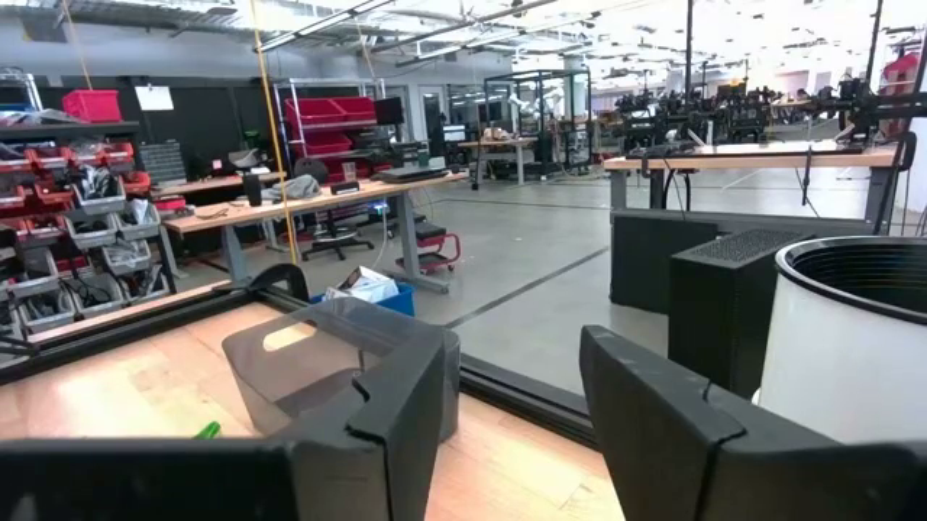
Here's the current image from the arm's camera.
> Within 40 mm, is the end effector aimed at the white cylinder seen at (845, 369)? True or false?
False
> Horizontal and vertical move so the jaws point at the bin seen at (297, 356)? I need it in millimetres.
Left 182 mm and down 197 mm
> how much further does the gripper need to advance to be level with the bin seen at (297, 356)
I need it in millimetres.
Approximately 313 mm
> How much distance separates the camera from the white cylinder seen at (845, 369)? I need it in millimetres.
Approximately 127 mm
